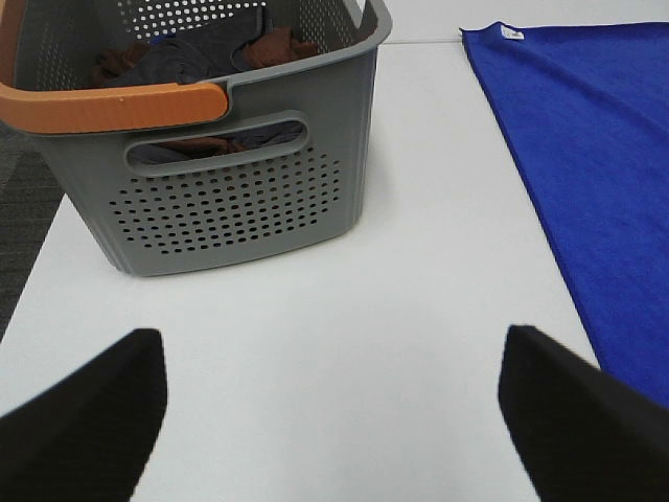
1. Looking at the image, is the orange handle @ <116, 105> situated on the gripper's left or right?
left
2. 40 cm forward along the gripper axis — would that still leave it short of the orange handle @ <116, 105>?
no
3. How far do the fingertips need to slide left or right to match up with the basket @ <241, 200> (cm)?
left: 6.5 cm
